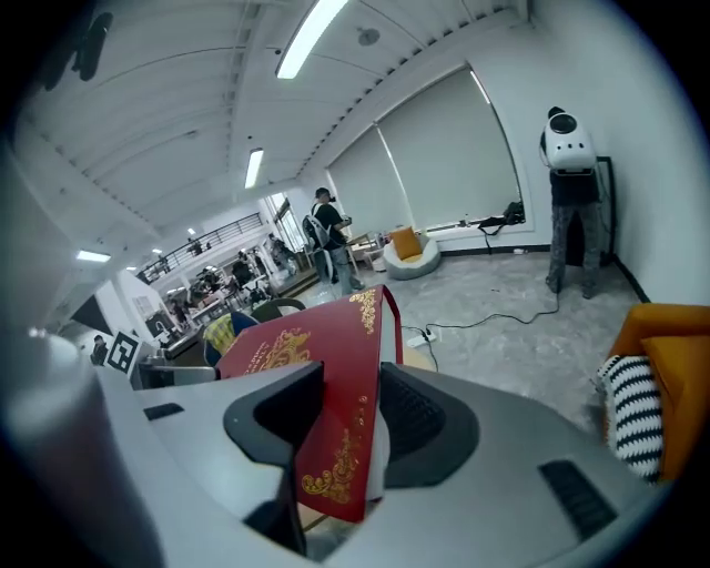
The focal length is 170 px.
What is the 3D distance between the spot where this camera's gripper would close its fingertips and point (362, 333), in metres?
0.023

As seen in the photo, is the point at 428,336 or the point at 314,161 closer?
the point at 428,336

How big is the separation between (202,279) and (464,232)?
6332 mm

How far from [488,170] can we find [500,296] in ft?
5.439

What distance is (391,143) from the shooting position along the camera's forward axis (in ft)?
7.494

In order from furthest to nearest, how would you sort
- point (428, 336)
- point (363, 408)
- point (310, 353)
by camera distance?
point (428, 336)
point (310, 353)
point (363, 408)

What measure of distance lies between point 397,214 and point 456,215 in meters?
1.090

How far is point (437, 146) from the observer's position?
1847mm

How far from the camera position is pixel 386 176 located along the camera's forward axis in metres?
2.705

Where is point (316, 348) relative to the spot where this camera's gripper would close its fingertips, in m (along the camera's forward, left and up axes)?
(0.011, 0.022, 0.004)

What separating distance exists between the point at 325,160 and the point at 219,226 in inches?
145.26

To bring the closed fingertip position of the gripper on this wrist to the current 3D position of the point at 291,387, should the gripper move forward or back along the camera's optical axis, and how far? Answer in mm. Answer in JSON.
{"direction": "back", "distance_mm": 39}

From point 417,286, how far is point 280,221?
463.0 centimetres

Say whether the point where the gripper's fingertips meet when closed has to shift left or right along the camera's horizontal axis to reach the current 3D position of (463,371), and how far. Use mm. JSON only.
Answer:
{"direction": "right", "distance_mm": 676}

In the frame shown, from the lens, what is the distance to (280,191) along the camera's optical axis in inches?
151.33

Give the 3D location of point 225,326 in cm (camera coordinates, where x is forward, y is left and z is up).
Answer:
(93.8, 87.0, -29.4)

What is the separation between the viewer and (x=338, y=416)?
3.26 inches

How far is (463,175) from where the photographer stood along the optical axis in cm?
183.4

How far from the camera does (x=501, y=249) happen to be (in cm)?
179.0

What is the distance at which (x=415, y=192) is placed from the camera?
249.4cm

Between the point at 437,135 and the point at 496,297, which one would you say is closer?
the point at 496,297

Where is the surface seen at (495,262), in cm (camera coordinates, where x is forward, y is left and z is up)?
(173.0, -176.2, 26.1)

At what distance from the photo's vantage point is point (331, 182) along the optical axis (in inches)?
144.80

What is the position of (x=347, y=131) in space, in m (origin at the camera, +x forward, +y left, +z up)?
(2.513, 0.141, 2.872)

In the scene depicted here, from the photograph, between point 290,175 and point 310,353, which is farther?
point 290,175

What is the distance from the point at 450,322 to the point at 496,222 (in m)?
1.600

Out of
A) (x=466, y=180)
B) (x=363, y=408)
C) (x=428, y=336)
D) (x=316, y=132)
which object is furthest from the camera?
(x=316, y=132)
